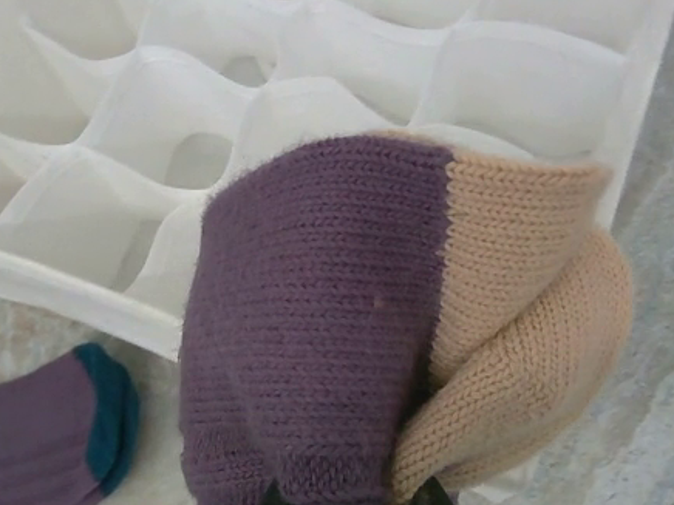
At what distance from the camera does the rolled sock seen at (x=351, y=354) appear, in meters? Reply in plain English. Depth: 0.076 meters.
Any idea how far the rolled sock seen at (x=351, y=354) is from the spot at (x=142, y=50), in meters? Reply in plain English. Looks like 0.264 meters.
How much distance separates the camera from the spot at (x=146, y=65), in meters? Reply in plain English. It's 0.302 meters away.
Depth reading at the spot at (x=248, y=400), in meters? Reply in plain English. 0.080 meters or so.
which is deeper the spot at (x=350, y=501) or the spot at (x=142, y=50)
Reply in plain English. I'd go with the spot at (x=142, y=50).
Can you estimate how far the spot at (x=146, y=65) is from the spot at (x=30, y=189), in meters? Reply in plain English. It's about 0.082 meters.
